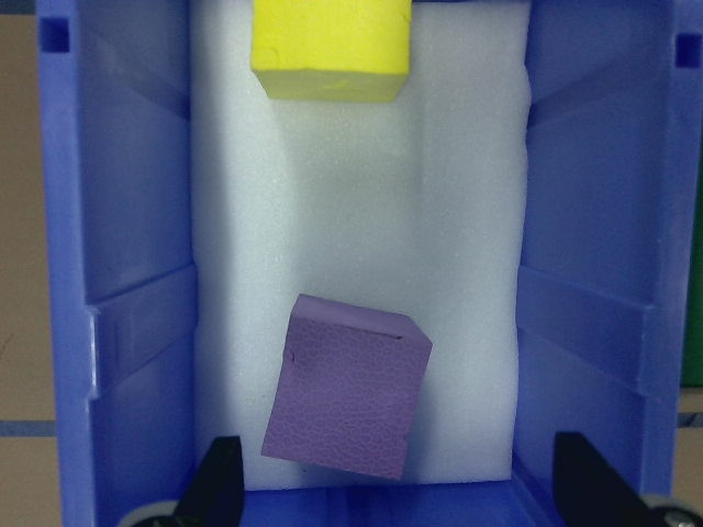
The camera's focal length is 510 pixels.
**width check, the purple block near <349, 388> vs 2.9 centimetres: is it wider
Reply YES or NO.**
YES.

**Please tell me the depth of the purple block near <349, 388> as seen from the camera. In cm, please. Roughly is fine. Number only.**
21

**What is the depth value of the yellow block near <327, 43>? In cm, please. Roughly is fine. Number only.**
20

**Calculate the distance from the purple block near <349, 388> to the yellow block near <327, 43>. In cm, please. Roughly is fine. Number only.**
14

